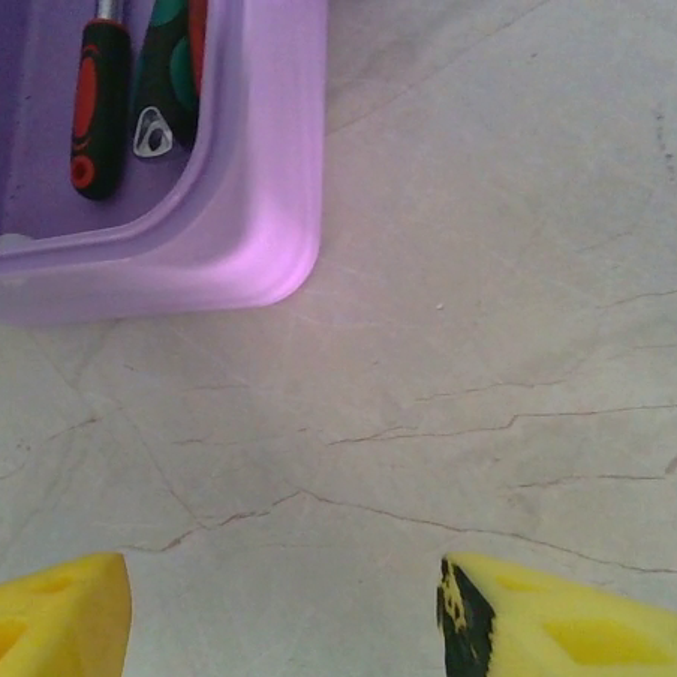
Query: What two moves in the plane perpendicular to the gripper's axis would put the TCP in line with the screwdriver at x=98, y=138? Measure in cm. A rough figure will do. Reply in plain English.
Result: Move 6cm to the left and 5cm up.
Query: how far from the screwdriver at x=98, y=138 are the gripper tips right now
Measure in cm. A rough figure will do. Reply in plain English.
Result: Close to 17cm.
